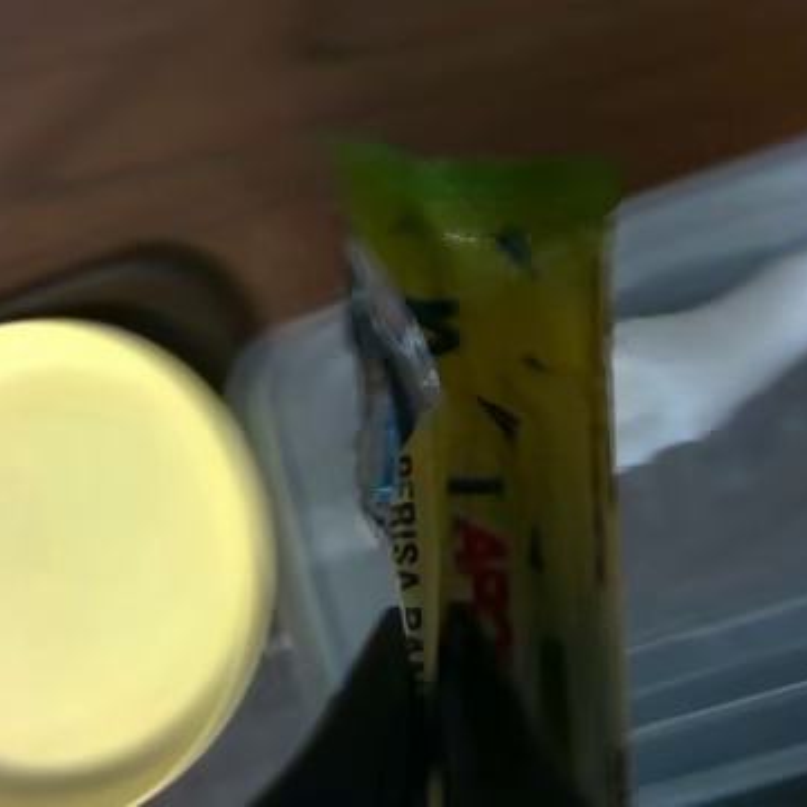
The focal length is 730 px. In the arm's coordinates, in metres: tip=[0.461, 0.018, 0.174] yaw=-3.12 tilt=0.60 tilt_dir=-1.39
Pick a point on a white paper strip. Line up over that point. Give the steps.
White paper strip: at (736, 344)
Going straight down, the gripper lands at: (473, 574)
Gap right in the picture ≈ 0.093 m
Gap up in the picture ≈ 0.080 m
Picture right, in the arm's axes = (cos(yaw), sin(yaw)) = (cos(-3.12), sin(-3.12)) = (-1.000, -0.022)
Picture up, in the arm's axes = (-sin(yaw), cos(yaw)) = (0.022, -1.000)
Move = gap right * picture right + gap up * picture up = 0.093 * (-1.000, -0.022) + 0.080 * (0.022, -1.000) = (-0.091, -0.082) m
Target = tip + move = (0.461, 0.018) + (-0.091, -0.082) = (0.370, -0.064) m
Length of the move = sqrt((-0.091)^2 + (-0.082)^2) = 0.122 m
Already lined up (within 0.02 m)? 0.122 >= 0.02, so no
